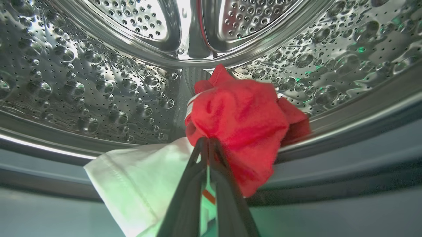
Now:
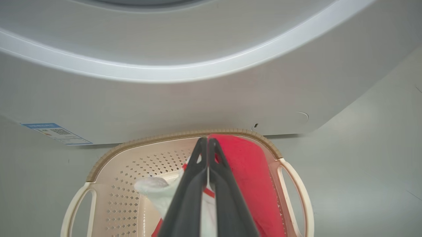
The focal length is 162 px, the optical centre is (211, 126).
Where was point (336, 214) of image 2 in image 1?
out of view
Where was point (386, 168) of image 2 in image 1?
out of view
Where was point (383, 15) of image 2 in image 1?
out of view
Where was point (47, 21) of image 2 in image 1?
out of view
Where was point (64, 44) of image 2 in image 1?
out of view
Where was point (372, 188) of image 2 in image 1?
out of view
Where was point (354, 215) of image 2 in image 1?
out of view
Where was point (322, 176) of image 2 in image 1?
out of view
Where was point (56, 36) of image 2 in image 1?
out of view
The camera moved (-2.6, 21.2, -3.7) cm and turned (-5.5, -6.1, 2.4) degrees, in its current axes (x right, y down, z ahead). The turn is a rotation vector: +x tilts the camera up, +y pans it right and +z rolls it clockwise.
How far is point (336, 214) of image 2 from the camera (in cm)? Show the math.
Match in image 1: out of view, so can't triangulate
Depth ≈ 35.6 cm
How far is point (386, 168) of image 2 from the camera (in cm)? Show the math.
Match in image 1: out of view, so can't triangulate
Depth ≈ 42.1 cm
